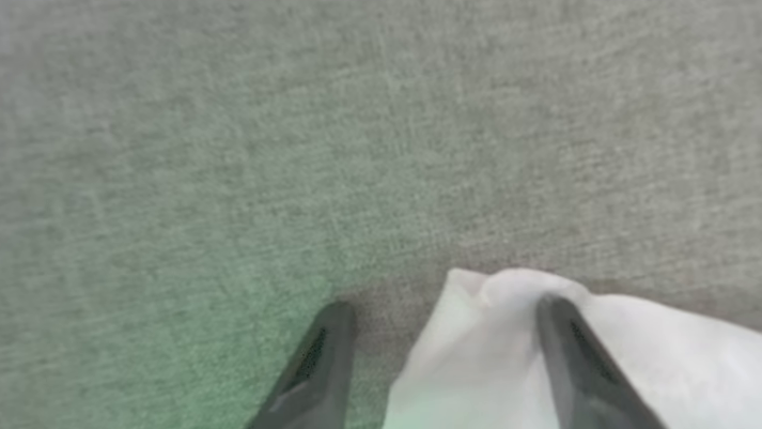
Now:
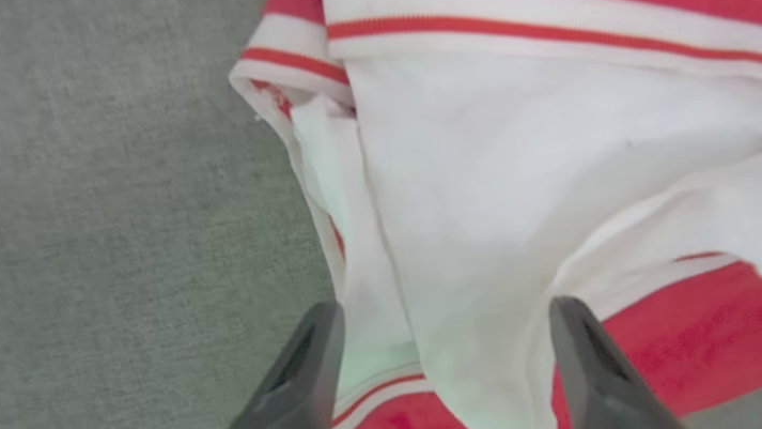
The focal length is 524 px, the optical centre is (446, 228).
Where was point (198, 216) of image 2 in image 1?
out of view
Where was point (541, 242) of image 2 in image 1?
out of view
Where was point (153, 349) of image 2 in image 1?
out of view
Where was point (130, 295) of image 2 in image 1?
out of view
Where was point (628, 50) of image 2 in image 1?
out of view
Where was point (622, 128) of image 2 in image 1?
out of view
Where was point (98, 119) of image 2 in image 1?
out of view
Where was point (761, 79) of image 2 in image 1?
out of view
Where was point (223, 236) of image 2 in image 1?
out of view
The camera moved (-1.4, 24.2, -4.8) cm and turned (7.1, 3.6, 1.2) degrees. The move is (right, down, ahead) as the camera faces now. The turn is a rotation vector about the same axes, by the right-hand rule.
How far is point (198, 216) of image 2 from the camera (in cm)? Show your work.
In image 1: out of view, so can't triangulate
Depth ≈ 15.4 cm
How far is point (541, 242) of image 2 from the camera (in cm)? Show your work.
In image 1: out of view, so can't triangulate
Depth ≈ 14.9 cm
